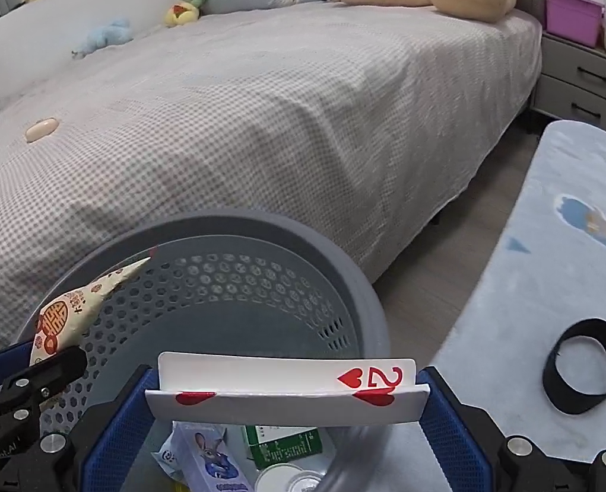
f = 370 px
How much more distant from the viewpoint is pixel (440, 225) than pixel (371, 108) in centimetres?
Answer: 43.4 centimeters
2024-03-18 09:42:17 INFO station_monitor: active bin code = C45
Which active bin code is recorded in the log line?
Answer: The active bin code recorded in the log line is C45.
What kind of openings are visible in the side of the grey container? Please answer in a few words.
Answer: Rows of small holes
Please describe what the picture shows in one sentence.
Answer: A gripper holds a bent playing card above a grey basket containing several small items, with a covered bed behind it and a light blue mat to the right.
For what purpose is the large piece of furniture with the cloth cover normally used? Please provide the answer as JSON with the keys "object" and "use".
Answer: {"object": "bed", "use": "sleeping or resting"}
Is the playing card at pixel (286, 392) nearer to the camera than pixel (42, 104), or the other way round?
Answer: The playing card at pixel (286, 392)
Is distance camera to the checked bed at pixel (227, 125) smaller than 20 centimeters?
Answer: No
